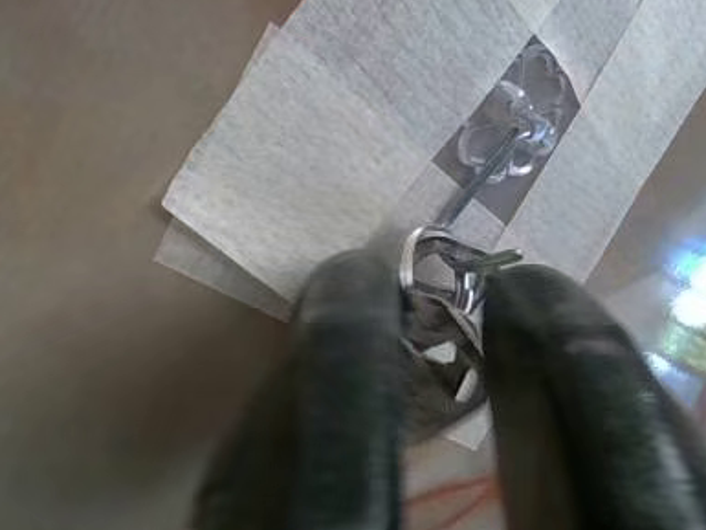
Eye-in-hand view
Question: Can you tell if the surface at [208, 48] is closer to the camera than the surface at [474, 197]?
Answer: yes

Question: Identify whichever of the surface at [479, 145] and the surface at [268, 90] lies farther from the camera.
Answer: the surface at [479, 145]

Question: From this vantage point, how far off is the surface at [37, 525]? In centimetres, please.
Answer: about 11.3 cm

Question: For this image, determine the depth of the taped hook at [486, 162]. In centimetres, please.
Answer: about 12.9 cm

